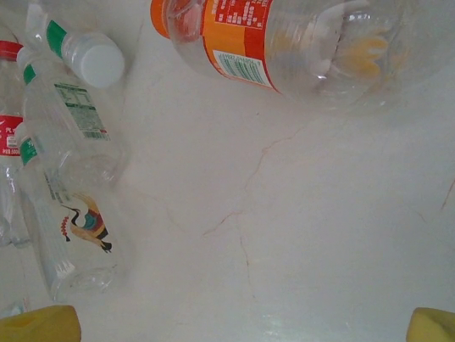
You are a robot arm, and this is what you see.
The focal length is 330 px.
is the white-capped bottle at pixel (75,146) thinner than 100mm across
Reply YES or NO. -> YES
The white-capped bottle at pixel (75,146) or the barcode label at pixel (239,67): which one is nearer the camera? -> The barcode label is nearer the lens.
